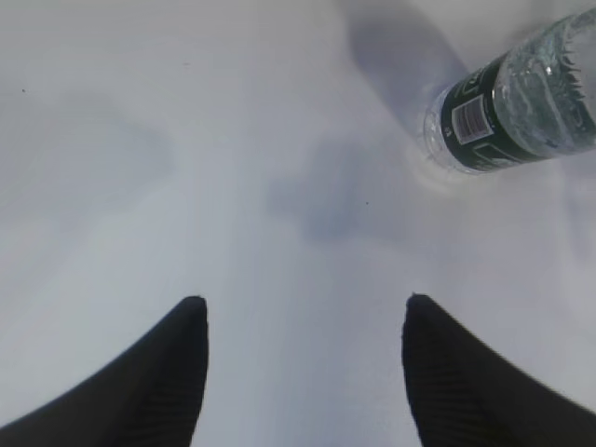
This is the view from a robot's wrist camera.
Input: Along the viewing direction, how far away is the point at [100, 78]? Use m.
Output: 0.256 metres.
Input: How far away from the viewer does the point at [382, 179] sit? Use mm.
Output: 288 millimetres.
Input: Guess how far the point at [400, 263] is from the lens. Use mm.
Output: 288 millimetres.
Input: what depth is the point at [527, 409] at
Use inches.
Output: 2.8 inches.
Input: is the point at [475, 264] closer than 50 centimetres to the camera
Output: Yes.
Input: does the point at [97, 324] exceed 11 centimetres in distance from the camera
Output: Yes.
